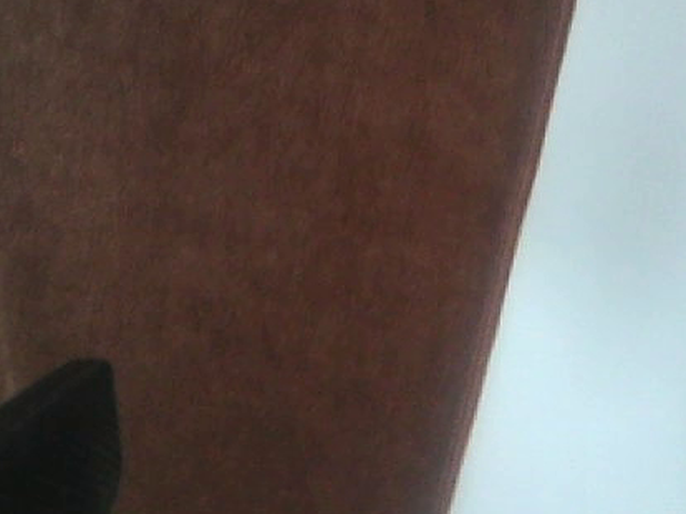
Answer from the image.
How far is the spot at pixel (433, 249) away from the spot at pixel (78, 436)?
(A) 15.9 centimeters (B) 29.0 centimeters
A
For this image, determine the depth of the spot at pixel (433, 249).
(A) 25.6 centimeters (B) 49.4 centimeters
A
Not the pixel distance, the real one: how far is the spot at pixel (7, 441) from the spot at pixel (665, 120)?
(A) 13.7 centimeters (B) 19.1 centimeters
B
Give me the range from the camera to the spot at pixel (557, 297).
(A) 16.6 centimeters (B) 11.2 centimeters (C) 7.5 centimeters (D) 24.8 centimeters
D
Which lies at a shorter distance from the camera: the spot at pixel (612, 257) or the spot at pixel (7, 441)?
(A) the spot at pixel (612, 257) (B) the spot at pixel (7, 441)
B
